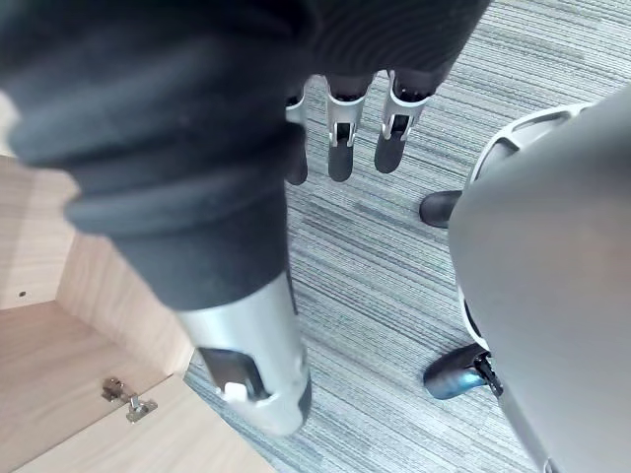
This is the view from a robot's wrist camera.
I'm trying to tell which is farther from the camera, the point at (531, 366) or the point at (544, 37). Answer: point at (544, 37)
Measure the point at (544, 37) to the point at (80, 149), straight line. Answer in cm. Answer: 72.2
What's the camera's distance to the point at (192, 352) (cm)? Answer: 69.5
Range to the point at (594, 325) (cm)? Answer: 10.2
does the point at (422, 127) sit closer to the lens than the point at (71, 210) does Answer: No
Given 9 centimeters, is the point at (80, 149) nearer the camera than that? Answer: Yes
